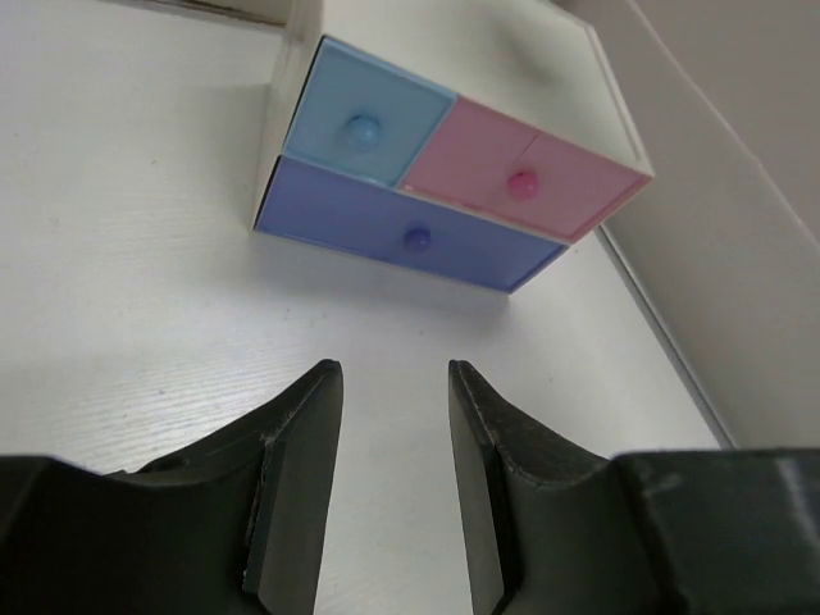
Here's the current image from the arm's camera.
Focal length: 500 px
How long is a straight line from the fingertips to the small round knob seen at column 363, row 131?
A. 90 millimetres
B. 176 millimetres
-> B
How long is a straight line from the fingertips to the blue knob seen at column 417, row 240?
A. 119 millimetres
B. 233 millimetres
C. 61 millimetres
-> B
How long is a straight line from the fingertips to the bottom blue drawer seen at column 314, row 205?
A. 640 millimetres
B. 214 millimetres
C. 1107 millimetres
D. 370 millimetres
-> B
